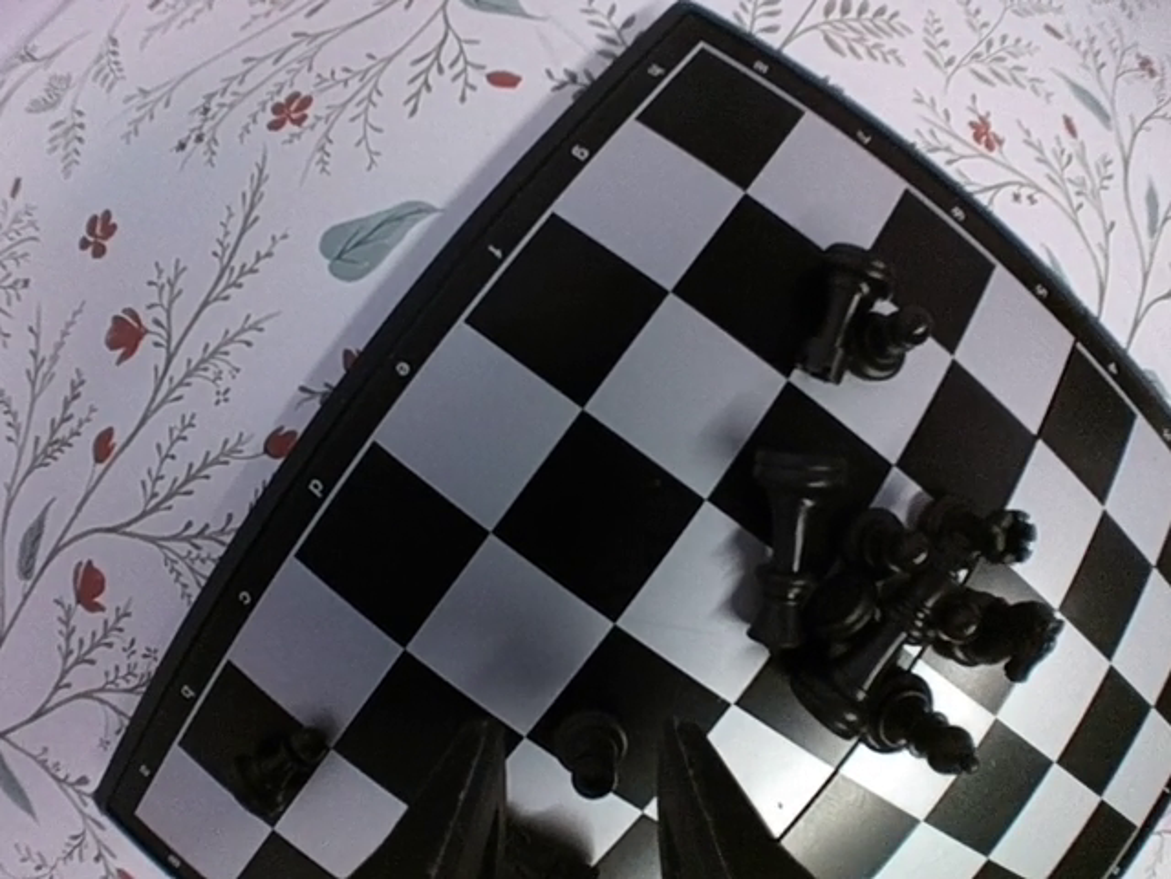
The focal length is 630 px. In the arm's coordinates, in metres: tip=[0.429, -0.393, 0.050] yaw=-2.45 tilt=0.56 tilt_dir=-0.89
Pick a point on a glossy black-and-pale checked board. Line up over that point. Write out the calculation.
Glossy black-and-pale checked board: at (515, 526)
Going straight down, the gripper lands at: (581, 696)
Error right in the image ≈ -0.013 m
Error up in the image ≈ 0.036 m
Image right, in the arm's axes = (cos(yaw), sin(yaw)) = (cos(-2.45), sin(-2.45)) = (-0.770, -0.638)
Image up, in the arm's axes = (-sin(yaw), cos(yaw)) = (0.638, -0.770)
Move = error right × image right + error up × image up = -0.013 × (-0.770, -0.638) + 0.036 × (0.638, -0.770) = (0.033, -0.019) m
New position = tip + move = (0.429, -0.393) + (0.033, -0.019) = (0.462, -0.412) m
Length of the move = √(0.033² + (-0.019)²) = 0.038 m
Lined up before moving (within 0.02 m)? 0.038 ≥ 0.02, so no
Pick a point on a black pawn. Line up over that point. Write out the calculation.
Black pawn: at (591, 740)
Going straight down, the gripper lands at: (581, 696)
Error right in the image ≈ 0.002 m
Error up in the image ≈ -0.008 m
Image right, in the arm's axes = (cos(yaw), sin(yaw)) = (cos(-2.45), sin(-2.45)) = (-0.770, -0.638)
Image up, in the arm's axes = (-sin(yaw), cos(yaw)) = (0.638, -0.770)
Move = error right × image right + error up × image up = 0.002 × (-0.770, -0.638) + (-0.008) × (0.638, -0.770) = (-0.007, 0.005) m
New position = tip + move = (0.429, -0.393) + (-0.007, 0.005) = (0.422, -0.388) m
Length of the move = √((-0.007)² + 0.005²) = 0.009 m
Lined up before moving (within 0.02 m)? 0.009 < 0.02, so yes
